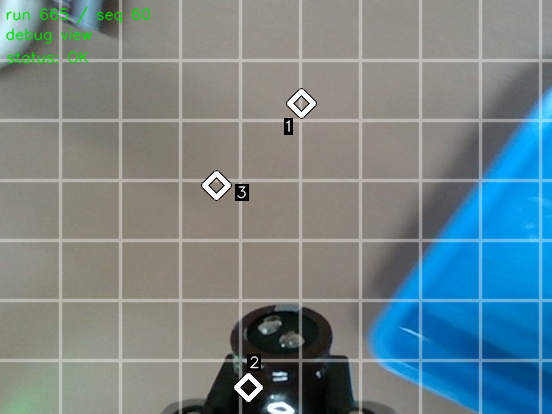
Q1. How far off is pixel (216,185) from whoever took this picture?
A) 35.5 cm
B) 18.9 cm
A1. A) 35.5 cm

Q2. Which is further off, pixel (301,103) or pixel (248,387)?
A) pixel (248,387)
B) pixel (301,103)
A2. B) pixel (301,103)

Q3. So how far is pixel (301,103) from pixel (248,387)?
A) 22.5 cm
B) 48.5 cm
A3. A) 22.5 cm

